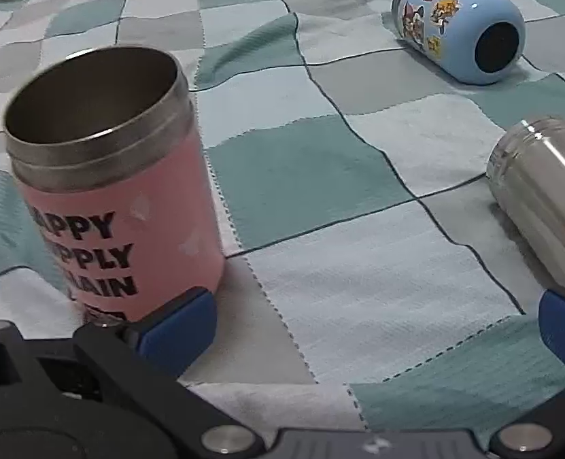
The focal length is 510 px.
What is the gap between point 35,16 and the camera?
0.621 m

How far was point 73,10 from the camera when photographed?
609 millimetres

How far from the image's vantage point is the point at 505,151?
251 millimetres

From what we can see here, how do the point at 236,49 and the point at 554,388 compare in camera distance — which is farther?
the point at 236,49

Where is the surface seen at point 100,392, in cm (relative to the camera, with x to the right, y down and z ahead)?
(-3.7, 3.3, 9.4)

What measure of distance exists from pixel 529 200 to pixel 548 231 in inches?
0.84

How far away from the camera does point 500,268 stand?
0.792ft

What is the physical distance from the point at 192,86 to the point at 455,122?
22.6cm

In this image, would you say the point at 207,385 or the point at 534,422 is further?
the point at 207,385

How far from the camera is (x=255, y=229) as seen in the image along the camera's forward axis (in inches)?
11.12

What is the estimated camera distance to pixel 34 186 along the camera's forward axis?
172 mm

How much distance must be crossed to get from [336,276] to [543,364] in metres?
0.108

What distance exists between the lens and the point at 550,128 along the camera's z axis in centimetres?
24.3

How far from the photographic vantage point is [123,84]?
0.709ft

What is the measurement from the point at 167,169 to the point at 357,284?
0.109 meters

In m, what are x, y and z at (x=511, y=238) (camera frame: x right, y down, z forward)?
(0.123, 0.007, 0.256)

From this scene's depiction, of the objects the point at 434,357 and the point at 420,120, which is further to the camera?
the point at 420,120

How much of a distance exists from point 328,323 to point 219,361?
5.3 centimetres

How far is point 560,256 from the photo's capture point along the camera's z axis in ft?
0.685

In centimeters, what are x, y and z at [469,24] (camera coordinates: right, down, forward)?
(14.2, -15.8, 35.2)

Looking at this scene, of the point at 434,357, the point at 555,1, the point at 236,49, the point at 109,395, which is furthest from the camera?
the point at 555,1

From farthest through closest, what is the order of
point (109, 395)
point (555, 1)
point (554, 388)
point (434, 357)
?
1. point (555, 1)
2. point (434, 357)
3. point (554, 388)
4. point (109, 395)

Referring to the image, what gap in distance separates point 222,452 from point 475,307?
18.6cm
